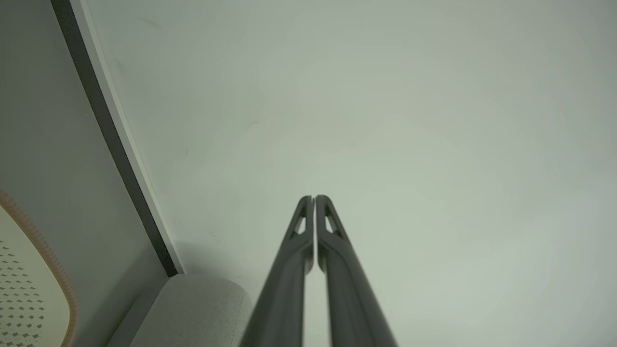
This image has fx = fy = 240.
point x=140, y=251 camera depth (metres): 0.702
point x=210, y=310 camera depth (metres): 0.593
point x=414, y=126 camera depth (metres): 0.561
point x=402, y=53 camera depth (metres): 0.483
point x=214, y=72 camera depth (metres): 0.503
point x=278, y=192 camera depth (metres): 0.659
